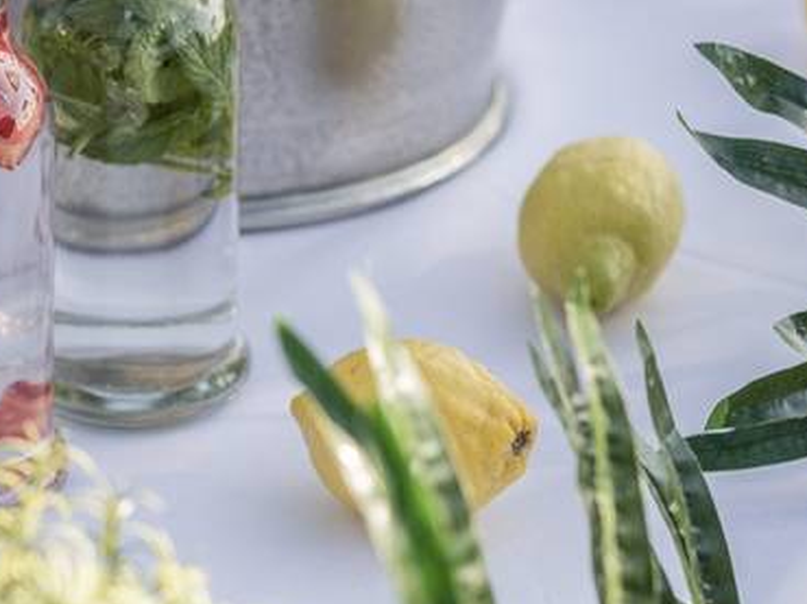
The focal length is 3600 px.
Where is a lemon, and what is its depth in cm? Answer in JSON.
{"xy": [459, 408], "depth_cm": 136.4}
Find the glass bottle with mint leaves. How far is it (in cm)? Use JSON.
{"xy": [136, 105], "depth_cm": 136.8}
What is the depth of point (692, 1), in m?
1.87
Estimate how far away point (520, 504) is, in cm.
139.6
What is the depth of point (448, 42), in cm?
163.6
